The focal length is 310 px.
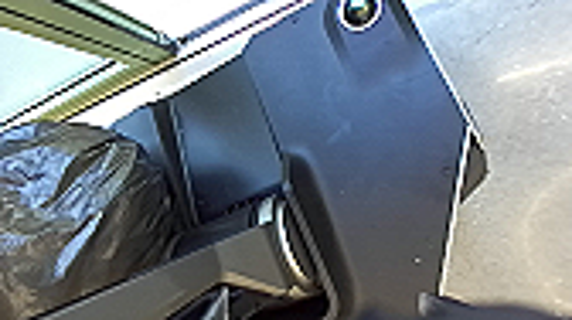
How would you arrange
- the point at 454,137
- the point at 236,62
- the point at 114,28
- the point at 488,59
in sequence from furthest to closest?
the point at 114,28 > the point at 488,59 > the point at 236,62 > the point at 454,137

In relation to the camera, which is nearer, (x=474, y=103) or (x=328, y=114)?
(x=328, y=114)

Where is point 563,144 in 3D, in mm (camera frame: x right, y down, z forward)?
(516, -29, 568)

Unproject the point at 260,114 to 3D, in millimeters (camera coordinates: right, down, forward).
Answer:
(-38, -72, 479)

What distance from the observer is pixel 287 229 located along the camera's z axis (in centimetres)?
35.5

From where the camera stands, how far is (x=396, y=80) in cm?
38.5

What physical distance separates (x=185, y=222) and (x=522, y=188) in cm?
62.5

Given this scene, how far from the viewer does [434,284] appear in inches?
13.74

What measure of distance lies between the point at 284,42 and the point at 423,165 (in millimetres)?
253

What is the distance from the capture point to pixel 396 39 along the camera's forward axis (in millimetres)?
386

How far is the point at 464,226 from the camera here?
62.2 centimetres

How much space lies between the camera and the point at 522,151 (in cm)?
58.8

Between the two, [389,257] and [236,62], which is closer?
[389,257]

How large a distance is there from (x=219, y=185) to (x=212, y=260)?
23.7cm

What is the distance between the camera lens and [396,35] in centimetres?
38.6

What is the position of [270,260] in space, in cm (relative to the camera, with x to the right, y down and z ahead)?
(-1.5, 10.5, 32.1)

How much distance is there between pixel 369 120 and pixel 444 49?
1.169 feet

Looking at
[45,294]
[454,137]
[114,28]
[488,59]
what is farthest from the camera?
[114,28]

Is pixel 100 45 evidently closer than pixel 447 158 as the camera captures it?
No

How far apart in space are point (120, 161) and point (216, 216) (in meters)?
0.18

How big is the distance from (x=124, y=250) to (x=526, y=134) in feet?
2.30

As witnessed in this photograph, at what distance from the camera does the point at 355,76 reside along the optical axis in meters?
0.40

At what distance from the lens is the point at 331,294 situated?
14.43 inches
